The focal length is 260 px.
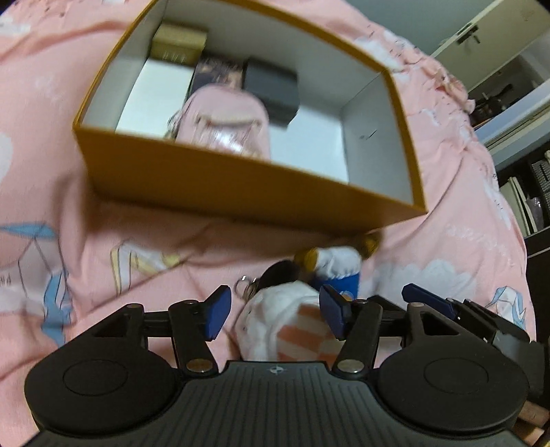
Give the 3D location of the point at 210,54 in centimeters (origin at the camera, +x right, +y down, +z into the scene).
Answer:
(-8.1, -21.4, 25.3)

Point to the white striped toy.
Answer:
[285,320]

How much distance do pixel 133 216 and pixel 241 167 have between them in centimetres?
11.3

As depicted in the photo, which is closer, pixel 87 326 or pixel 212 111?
pixel 87 326

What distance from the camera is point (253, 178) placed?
0.165m

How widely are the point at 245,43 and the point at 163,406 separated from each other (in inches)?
13.27

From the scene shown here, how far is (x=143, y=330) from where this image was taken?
0.255 ft

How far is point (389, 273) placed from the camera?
0.258 meters

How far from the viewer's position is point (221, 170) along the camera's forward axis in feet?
0.507

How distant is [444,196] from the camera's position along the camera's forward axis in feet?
0.950

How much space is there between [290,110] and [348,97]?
0.403ft

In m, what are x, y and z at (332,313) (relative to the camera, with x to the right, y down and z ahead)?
(0.026, 0.038, 0.114)

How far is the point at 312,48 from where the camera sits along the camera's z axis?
10.11 inches

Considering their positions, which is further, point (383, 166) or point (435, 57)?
point (435, 57)

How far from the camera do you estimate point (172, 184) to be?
0.168 meters

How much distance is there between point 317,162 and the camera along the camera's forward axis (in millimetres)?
318

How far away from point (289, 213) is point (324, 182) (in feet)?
0.204

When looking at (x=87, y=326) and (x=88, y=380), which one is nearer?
(x=88, y=380)
